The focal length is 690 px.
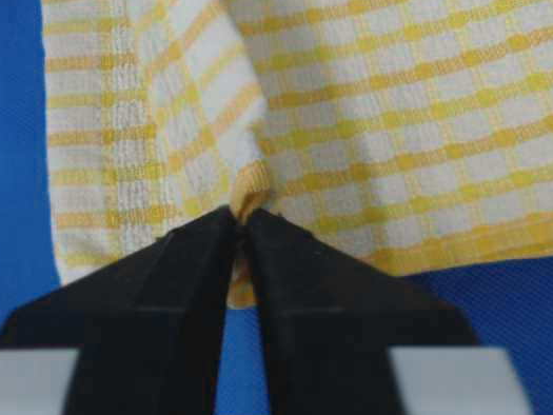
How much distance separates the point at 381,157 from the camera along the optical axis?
193mm

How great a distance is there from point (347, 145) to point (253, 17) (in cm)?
5.2

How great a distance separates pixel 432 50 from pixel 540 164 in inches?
1.78

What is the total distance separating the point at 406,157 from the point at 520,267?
4.4 centimetres

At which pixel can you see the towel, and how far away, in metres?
(390, 96), 0.199 metres

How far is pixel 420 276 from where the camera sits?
0.197 m

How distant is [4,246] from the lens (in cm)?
21.4

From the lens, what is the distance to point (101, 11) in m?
0.216

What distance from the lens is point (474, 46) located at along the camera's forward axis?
19.9cm

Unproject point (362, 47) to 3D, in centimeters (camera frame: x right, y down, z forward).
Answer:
(2.6, -4.8, 20.5)

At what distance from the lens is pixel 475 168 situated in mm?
190

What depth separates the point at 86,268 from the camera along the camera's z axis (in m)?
0.191

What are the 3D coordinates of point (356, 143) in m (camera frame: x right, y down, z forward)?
(0.023, -0.018, 0.195)

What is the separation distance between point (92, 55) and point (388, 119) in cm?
9.3

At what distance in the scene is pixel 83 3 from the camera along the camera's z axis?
21.7cm
